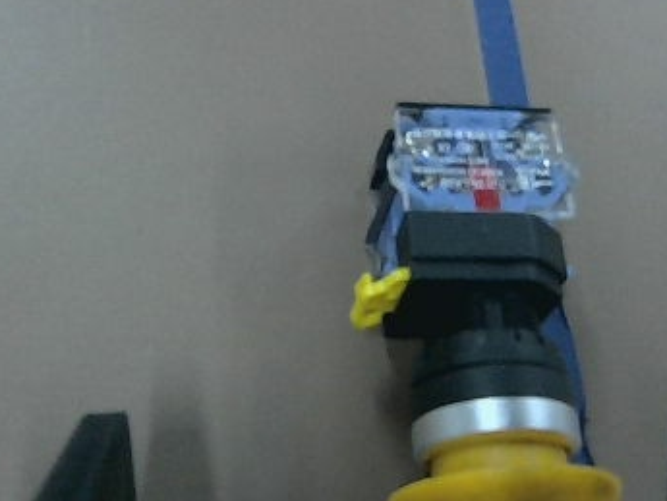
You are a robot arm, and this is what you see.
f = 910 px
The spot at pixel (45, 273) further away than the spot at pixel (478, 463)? Yes.
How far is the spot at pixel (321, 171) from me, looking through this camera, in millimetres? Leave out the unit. 197
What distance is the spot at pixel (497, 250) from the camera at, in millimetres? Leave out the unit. 160
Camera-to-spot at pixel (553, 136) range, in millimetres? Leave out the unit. 175
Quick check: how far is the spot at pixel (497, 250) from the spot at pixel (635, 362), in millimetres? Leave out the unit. 51
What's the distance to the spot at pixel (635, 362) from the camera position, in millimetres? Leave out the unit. 190
